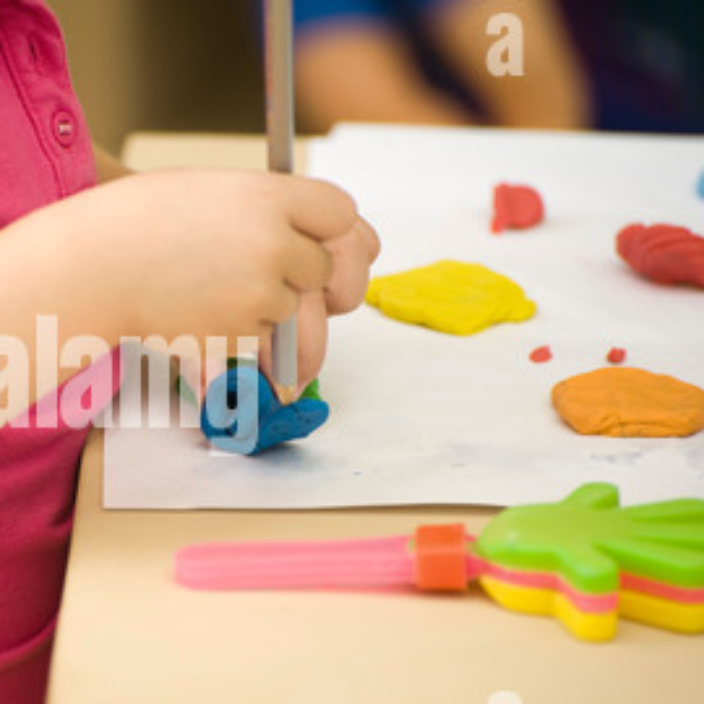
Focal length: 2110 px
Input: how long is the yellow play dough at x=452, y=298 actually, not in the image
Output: 5.9 centimetres
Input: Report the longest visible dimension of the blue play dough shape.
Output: 3.7 centimetres
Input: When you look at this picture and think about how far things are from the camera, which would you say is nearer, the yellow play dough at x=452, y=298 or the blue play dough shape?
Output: the blue play dough shape
